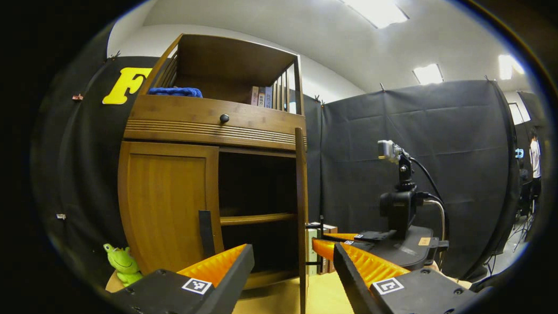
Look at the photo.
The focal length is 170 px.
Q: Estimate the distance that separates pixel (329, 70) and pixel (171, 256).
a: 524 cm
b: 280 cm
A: b
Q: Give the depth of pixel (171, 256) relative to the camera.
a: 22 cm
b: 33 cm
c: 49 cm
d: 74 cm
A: b
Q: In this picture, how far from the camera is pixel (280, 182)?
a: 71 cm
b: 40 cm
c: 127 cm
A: a
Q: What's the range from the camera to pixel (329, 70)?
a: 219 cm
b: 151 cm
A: a
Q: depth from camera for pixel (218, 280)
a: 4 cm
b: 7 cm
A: b
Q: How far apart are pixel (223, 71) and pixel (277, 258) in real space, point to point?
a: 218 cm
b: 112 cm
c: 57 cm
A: b
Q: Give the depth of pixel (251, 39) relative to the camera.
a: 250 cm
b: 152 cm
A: b
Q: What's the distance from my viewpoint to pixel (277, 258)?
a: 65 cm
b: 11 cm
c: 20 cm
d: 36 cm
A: a
